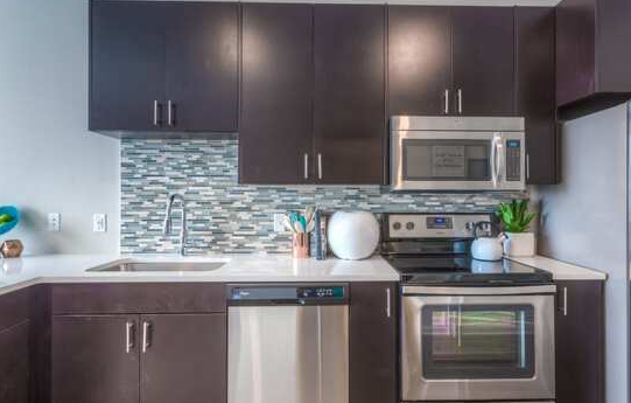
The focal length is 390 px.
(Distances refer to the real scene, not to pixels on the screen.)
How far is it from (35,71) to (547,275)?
294 centimetres

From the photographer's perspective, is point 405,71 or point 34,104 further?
point 34,104

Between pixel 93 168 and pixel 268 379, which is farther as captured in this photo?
pixel 93 168

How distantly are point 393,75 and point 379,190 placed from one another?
0.68 metres

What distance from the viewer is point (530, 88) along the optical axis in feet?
6.59

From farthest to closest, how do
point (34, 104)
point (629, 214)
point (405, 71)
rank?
point (34, 104), point (405, 71), point (629, 214)

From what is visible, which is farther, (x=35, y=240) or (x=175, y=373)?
(x=35, y=240)

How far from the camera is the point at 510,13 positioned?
200 centimetres

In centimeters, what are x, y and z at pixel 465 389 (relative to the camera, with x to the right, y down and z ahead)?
(66, 82, 169)

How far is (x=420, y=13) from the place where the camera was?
202 centimetres

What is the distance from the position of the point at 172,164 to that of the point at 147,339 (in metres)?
1.02

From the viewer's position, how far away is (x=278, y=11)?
204 cm

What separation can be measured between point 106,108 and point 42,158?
661mm

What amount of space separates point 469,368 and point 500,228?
95 cm

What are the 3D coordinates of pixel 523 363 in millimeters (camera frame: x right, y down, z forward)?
(917, 715, 1699)

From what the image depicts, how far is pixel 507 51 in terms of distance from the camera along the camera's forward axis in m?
2.01

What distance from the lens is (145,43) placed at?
206 cm

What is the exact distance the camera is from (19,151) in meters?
2.39

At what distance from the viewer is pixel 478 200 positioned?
2345 mm

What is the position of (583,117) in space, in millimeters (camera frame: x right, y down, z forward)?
(1323, -414, 1857)

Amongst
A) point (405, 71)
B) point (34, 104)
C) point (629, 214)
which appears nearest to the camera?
point (629, 214)

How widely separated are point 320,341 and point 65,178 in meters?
1.78

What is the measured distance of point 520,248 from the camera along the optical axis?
2.15 meters
